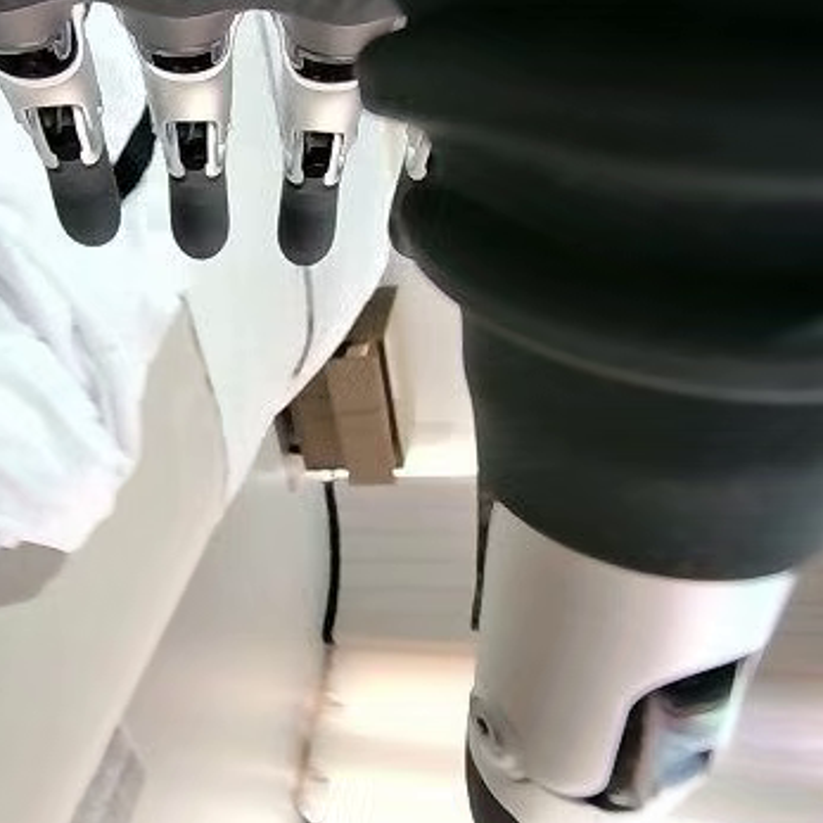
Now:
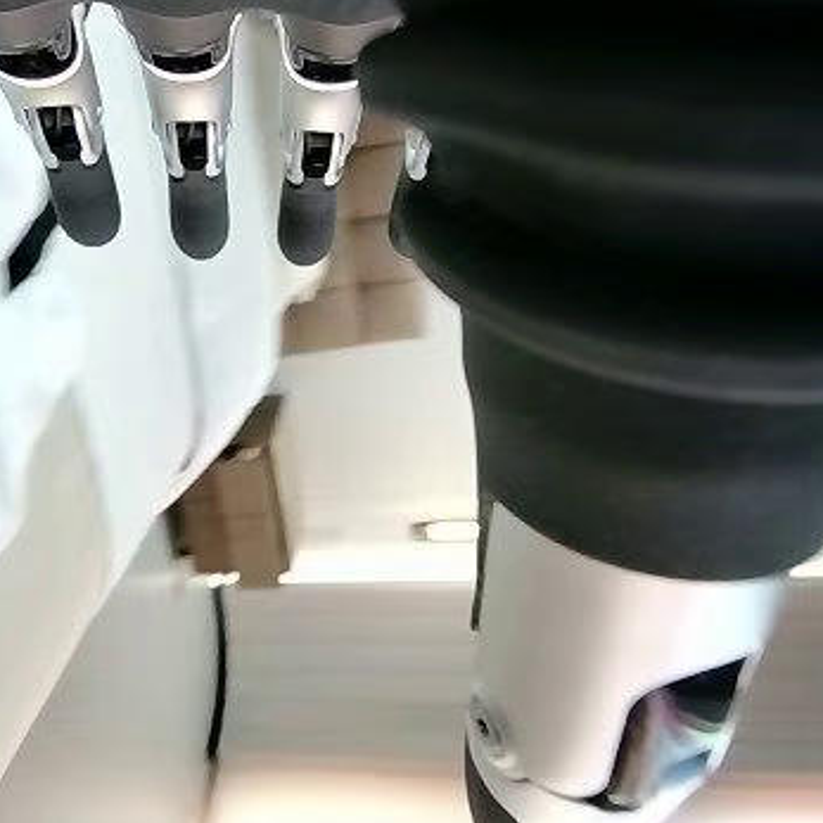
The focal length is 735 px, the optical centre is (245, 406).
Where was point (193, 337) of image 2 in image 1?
hidden
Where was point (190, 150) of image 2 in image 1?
on the gripper
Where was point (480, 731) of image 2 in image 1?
on the gripper
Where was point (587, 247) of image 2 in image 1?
on the gripper
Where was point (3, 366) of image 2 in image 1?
[115, 291]
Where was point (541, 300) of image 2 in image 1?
on the gripper
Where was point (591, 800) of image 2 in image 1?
on the gripper
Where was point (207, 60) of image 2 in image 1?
on the gripper
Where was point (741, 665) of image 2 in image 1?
on the gripper
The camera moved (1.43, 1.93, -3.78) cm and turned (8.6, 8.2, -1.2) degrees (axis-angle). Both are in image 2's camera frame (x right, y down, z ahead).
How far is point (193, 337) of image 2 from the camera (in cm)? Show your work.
In image 1: hidden, so can't triangulate
Estimated depth: about 101.5 cm
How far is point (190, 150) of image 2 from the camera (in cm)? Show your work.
In image 1: it moves with the camera, so can't triangulate
Estimated depth: about 15.3 cm
